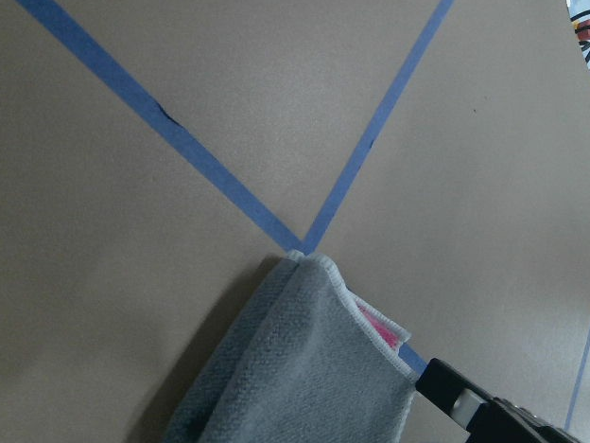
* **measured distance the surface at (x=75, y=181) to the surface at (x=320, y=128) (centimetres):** 12.6
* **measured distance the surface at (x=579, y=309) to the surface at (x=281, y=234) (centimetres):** 39.7
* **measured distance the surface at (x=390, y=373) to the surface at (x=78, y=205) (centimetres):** 18.0
